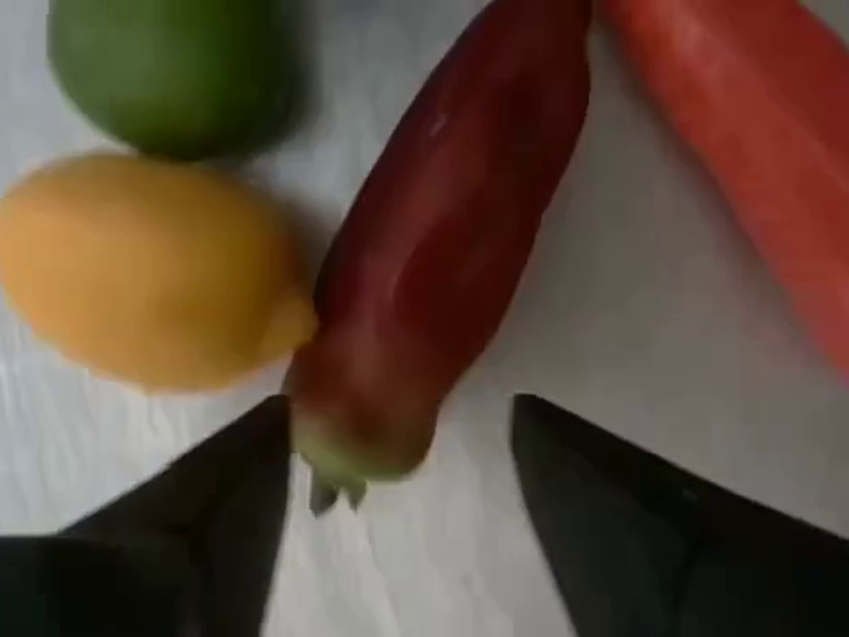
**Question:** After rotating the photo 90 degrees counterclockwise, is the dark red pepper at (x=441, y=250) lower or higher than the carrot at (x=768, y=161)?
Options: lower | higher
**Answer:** lower

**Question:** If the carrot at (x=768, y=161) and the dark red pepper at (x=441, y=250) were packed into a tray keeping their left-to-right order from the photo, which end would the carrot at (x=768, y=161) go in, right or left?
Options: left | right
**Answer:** right

